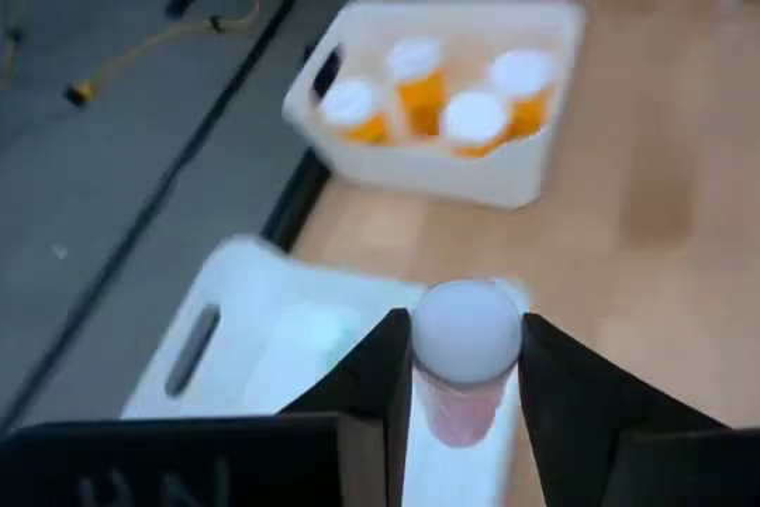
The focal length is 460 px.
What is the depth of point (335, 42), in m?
0.375
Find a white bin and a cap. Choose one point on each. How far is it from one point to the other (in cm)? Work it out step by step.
White bin: at (479, 28), depth ≈ 35.7 cm
Cap: at (522, 68), depth ≈ 31.7 cm
Offset across the image ≈ 5.5 cm
Depth offset = 35.7 − 31.7 = 4.0 cm
Straight-line distance = √(offset across the image² + depth offset²) = √(5.5² + 4.0²) = 6.8 cm
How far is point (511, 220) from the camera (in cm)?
34.3
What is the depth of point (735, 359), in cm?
26.6
